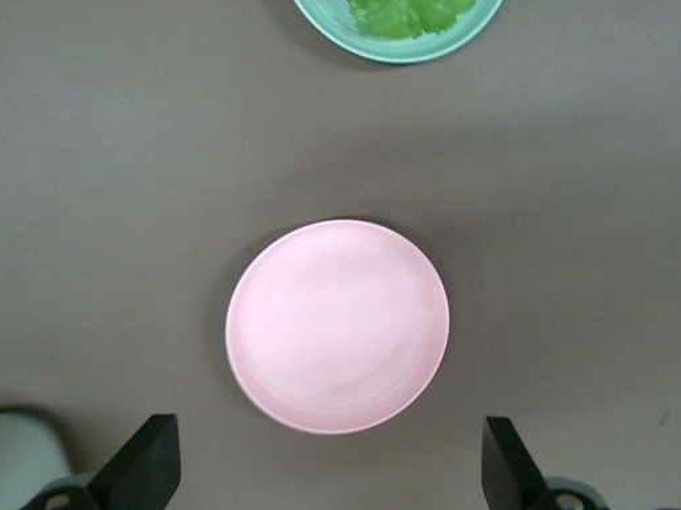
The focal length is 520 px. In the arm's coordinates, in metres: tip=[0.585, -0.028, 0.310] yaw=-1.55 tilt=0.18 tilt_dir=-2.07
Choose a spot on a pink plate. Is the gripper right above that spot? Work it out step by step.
Pink plate: at (339, 321)
Going straight down, the gripper lands at: (299, 265)
Error right in the image ≈ 0.034 m
Error up in the image ≈ -0.055 m
Image right, in the arm's axes = (cos(yaw), sin(yaw)) = (cos(-1.55), sin(-1.55)) = (0.021, -1.000)
Image up, in the arm's axes = (-sin(yaw), cos(yaw)) = (1.000, 0.021)
Move = error right × image right + error up × image up = 0.034 × (0.021, -1.000) + (-0.055) × (1.000, 0.021) = (-0.054, -0.035) m
New position = tip + move = (0.585, -0.028) + (-0.054, -0.035) = (0.531, -0.063) m
Distance to move = √((-0.054)² + (-0.035)²) = 0.064 m
Lined up (within 0.02 m)? 0.064 ≥ 0.02, so no
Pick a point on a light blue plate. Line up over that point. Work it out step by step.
Light blue plate: at (319, 0)
Going straight down, the gripper lands at: (299, 265)
Error right in the image ≈ 0.024 m
Error up in the image ≈ 0.218 m
Image right, in the arm's axes = (cos(yaw), sin(yaw)) = (cos(-1.55), sin(-1.55)) = (0.021, -1.000)
Image up, in the arm's axes = (-sin(yaw), cos(yaw)) = (1.000, 0.021)
Move = error right × image right + error up × image up = 0.024 × (0.021, -1.000) + 0.218 × (1.000, 0.021) = (0.219, -0.019) m
New position = tip + move = (0.585, -0.028) + (0.219, -0.019) = (0.804, -0.047) m
Distance to move = √(0.219² + (-0.019)²) = 0.220 m
Lined up to begin with (within 0.02 m)? 0.220 ≥ 0.02, so no
